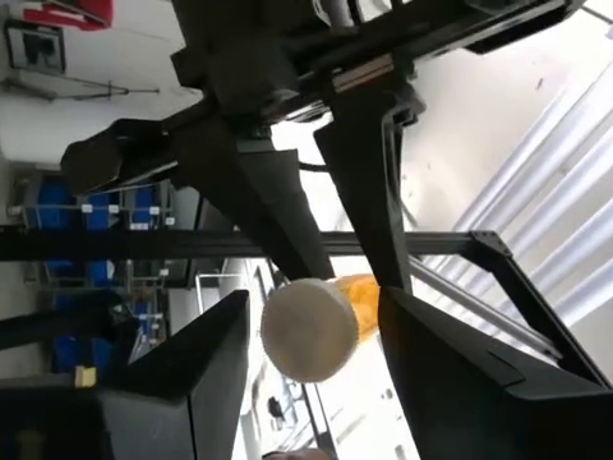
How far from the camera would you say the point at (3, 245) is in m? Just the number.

0.47

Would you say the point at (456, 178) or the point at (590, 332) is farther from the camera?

point at (456, 178)

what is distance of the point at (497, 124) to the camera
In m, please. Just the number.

1.99

